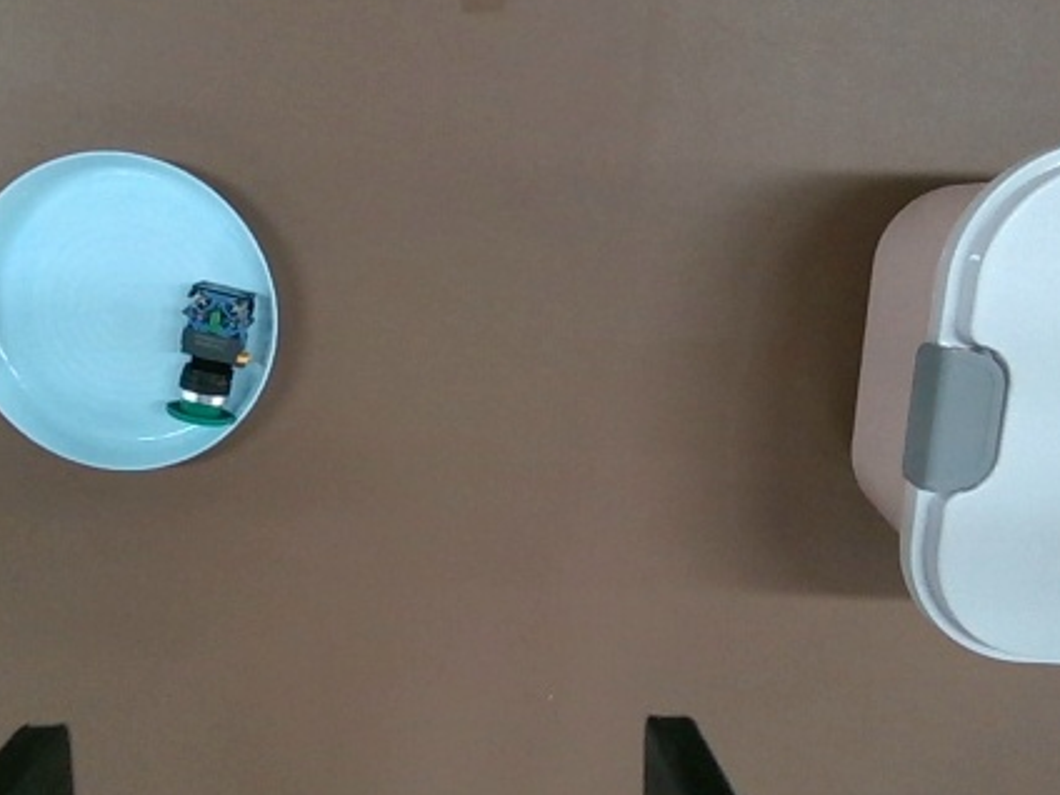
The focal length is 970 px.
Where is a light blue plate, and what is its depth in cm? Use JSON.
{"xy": [86, 253], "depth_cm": 55.9}
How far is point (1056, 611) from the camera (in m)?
0.433
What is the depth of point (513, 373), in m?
0.574
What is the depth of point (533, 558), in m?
0.600
